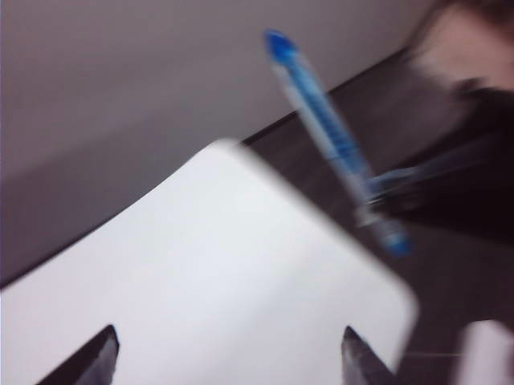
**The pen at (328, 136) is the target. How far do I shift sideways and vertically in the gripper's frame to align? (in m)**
0.04m to the right and 0.02m up

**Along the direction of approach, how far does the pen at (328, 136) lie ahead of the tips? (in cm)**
~9cm

